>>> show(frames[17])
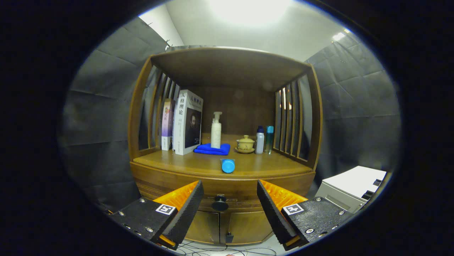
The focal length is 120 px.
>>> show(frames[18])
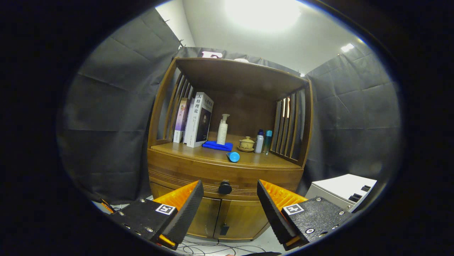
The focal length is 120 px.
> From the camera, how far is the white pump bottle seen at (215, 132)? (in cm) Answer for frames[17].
50.5 cm
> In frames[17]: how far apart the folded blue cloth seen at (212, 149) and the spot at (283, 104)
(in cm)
39.9 cm
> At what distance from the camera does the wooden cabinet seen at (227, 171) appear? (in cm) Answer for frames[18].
32.0 cm
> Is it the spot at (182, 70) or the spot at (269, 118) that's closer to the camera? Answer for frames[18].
the spot at (182, 70)
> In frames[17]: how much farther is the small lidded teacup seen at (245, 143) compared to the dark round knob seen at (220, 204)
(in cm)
27.7 cm
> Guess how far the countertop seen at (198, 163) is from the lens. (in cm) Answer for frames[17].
32.3 cm
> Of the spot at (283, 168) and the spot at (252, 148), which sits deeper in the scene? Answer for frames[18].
the spot at (252, 148)
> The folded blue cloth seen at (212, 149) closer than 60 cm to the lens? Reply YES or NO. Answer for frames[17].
YES
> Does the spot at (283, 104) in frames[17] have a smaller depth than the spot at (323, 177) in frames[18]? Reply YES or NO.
YES
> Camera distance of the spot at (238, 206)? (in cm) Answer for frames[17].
24.5 cm
